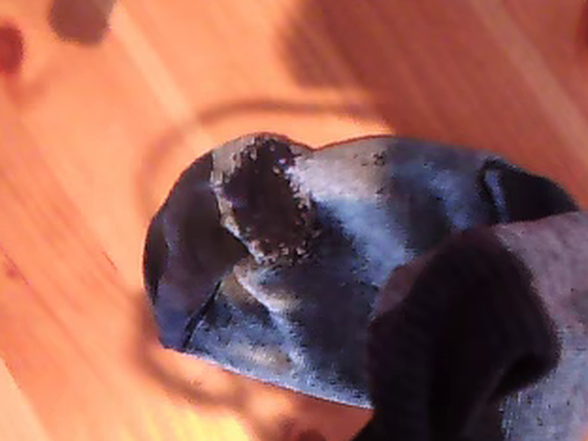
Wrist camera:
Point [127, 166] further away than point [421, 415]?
Yes.
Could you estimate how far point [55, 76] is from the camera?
28.2 centimetres.
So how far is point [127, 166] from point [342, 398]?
9.8 centimetres.
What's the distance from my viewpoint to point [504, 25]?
24.4 centimetres.
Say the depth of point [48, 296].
27.7 centimetres.
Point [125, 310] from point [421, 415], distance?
17.4 centimetres.
